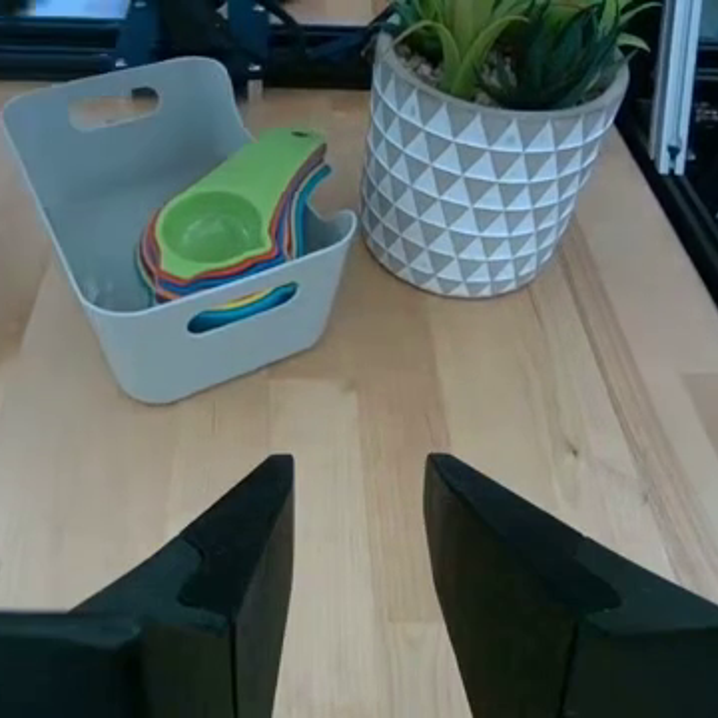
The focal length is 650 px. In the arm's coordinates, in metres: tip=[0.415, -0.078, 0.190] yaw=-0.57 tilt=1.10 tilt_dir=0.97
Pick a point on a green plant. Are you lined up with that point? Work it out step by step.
Green plant: at (567, 48)
Spot straight below the gripper: below the picture
Offset right in the picture ≈ 0.116 m
Offset up in the picture ≈ 0.250 m
Picture right, in the arm's axes = (cos(yaw), sin(yaw)) = (cos(-0.57), sin(-0.57)) = (0.842, -0.540)
Picture up, in the arm's axes = (-sin(yaw), cos(yaw)) = (0.540, 0.842)
Move = offset right × picture right + offset up × picture up = 0.116 × (0.842, -0.540) + 0.250 × (0.540, 0.842) = (0.233, 0.148) m
New position = tip + move = (0.415, -0.078) + (0.233, 0.148) = (0.648, 0.070) m
Distance to move = √(0.233² + 0.148²) = 0.276 m
Lined up (within 0.02 m)? 0.276 ≥ 0.02, so no
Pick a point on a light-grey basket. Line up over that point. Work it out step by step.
Light-grey basket: at (106, 172)
Spot straight below the gripper: below the picture
Offset right in the picture ≈ -0.126 m
Offset up in the picture ≈ 0.315 m
Picture right, in the arm's axes = (cos(yaw), sin(yaw)) = (cos(-0.57), sin(-0.57)) = (0.842, -0.540)
Picture up, in the arm's axes = (-sin(yaw), cos(yaw)) = (0.540, 0.842)
Move = offset right × picture right + offset up × picture up = -0.126 × (0.842, -0.540) + 0.315 × (0.540, 0.842) = (0.064, 0.333) m
New position = tip + move = (0.415, -0.078) + (0.064, 0.333) = (0.479, 0.255) m
Distance to move = √(0.064² + 0.333²) = 0.339 m
Lined up already (within 0.02 m)? 0.339 ≥ 0.02, so no
